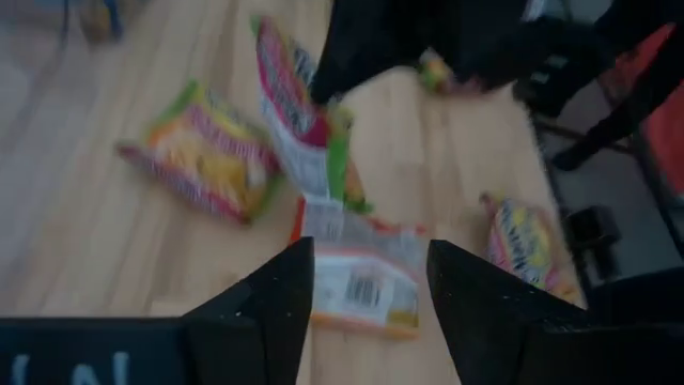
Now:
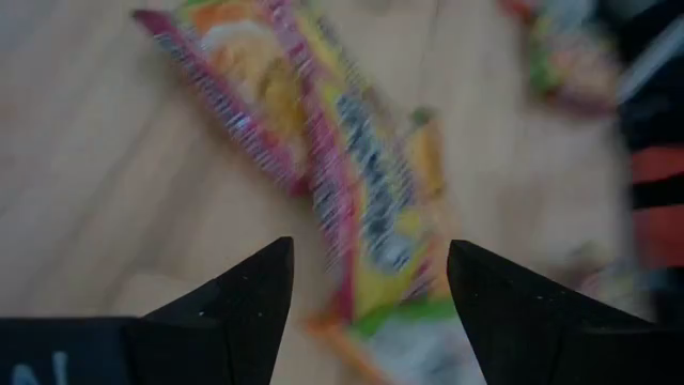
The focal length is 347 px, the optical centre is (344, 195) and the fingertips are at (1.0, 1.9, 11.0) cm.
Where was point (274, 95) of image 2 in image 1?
[208, 169]
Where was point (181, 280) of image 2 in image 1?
[188, 296]
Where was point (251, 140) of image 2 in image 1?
[204, 200]
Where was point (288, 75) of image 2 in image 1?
[214, 154]
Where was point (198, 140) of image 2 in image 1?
[173, 209]
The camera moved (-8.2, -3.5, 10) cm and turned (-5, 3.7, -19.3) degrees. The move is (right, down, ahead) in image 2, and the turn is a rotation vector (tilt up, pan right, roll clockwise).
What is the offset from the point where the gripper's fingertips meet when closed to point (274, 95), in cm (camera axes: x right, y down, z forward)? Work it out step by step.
Match in image 1: (208, 169)
Lens distortion: small
With the camera's turn undone = (208, 169) rotated by (5, -3.7, 19.3) degrees = (202, 88)
Disparity in x = 202 - 274 = -72 px
Pixels from centre = 202 - 344 = -142 px
Depth = (focal length * move right - pixels from centre * move ahead) / disparity = (347 * (-8.2) - (-142) * 10) / (-72) = (-2845.4 - (-1420)) / (-72) = -1425.4 / (-72) = 19.8 cm
Right of the camera = (x - centre x) * depth / focal length = (274 - 344) * 19.8 / 347 = -4.0 cm
Down from the camera = (y - centre y) * depth / focal length = (95 - 195) * 19.8 / 347 = -5.7 cm
From the fingertips = (right, down, depth) - fingertips = (-4.0, -5.7, 19.8) - (1.0, 1.9, 11.0) = (-5.0, -7.6, 8.8) cm
Would the fingertips close on that exact spot? no
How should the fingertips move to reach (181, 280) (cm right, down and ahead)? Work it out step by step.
Match in image 1: (188, 296)
Lens distortion: small
With the camera's turn undone = (188, 296) rotated by (5, -3.7, 19.3) degrees = (143, 206)
Disparity in y = 206 - 280 = -74 px
Pixels from centre = 206 - 195 = 11 px
Depth = (focal length * move down - pixels from centre * move ahead) / disparity = (347 * (-3.5) - 11 * 10) / (-74) = (-1214.5 - 110) / (-74) = -1324.5 / (-74) = 17.9 cm
Right of the camera = (x - centre x) * depth / focal length = (181 - 344) * 17.9 / 347 = -8.4 cm
Down from the camera = (y - centre y) * depth / focal length = (280 - 195) * 17.9 / 347 = 4.4 cm
From the fingertips = (right, down, depth) - fingertips = (-8.4, 4.4, 17.9) - (1.0, 1.9, 11.0) = (-9.4, 2.5, 6.9) cm
Would the fingertips close on that exact spot? no
